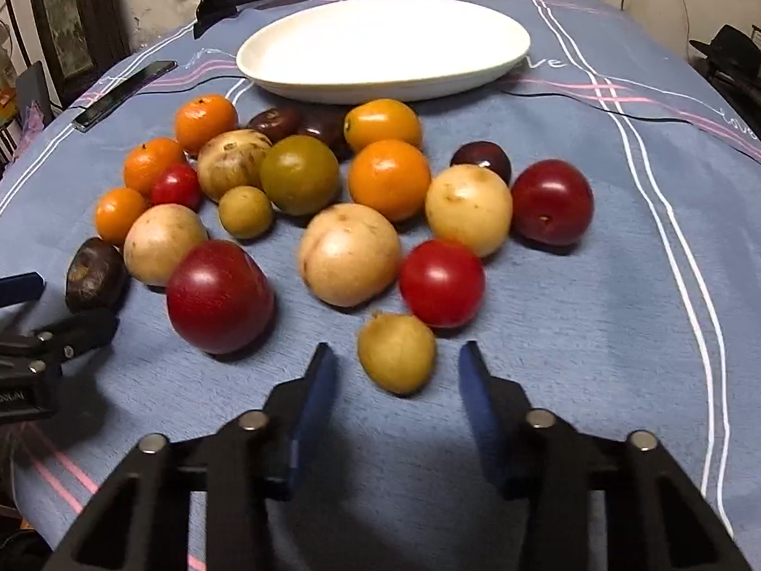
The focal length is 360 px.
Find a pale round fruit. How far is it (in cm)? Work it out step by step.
Position in the image: (469, 202)
Opposite edges: (429, 187), (509, 225)
Span in pixels = √((509 - 429)² + (225 - 187)²) = 89 px
True span ≈ 3.4 cm
Distance from the camera = focal length · true span / span in pixels = 360 · 3.4 / 89 = 13.8 cm
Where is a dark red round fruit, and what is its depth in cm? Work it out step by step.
Position in the image: (443, 282)
Opposite edges: (436, 327), (447, 240)
Span in pixels = √((447 - 436)² + (327 - 240)²) = 88 px
True span ≈ 3.0 cm
Distance from the camera = focal length · true span / span in pixels = 360 · 3.0 / 88 = 12.3 cm
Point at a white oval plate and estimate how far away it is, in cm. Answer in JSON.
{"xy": [404, 48], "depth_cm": 29.0}
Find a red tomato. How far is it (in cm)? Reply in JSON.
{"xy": [178, 184], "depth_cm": 16.3}
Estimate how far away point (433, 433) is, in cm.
10.7
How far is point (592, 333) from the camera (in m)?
0.125
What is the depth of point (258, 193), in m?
0.155
